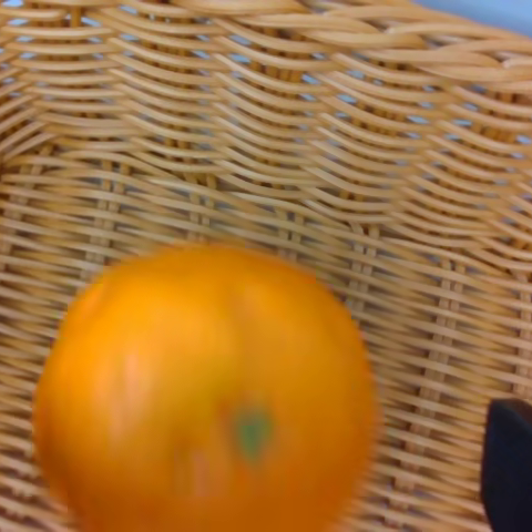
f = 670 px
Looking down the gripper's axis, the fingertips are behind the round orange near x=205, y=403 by 0.03 metres.
